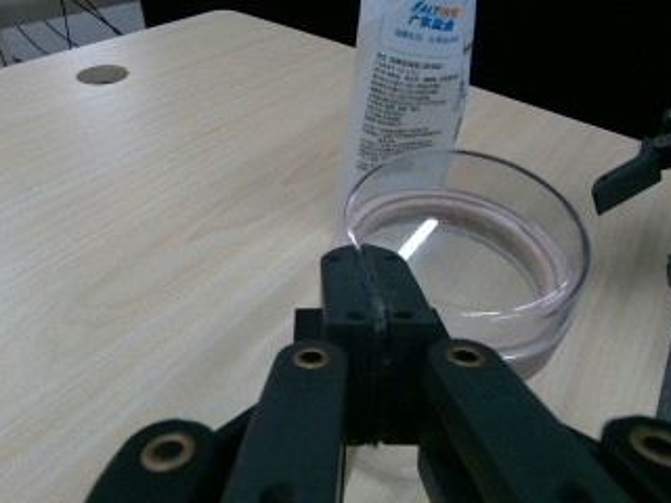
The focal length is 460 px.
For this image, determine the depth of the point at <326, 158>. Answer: Approximately 0.362 m.
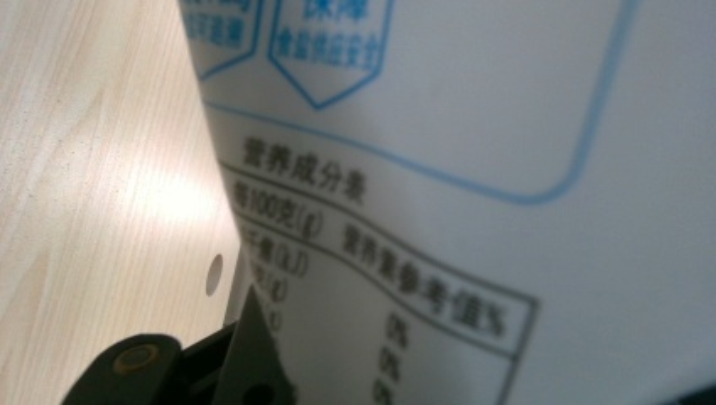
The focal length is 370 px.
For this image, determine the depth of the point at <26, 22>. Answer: Approximately 0.135 m.
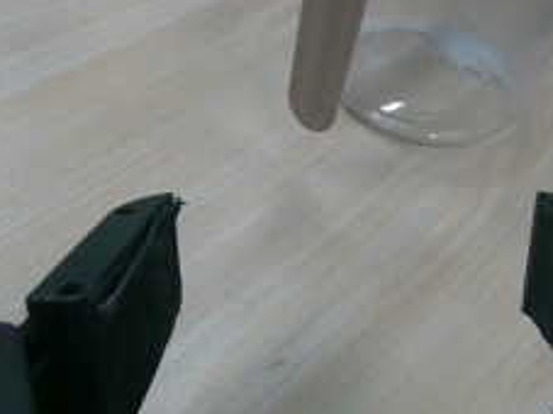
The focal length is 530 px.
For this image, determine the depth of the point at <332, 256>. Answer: Approximately 0.154 m.
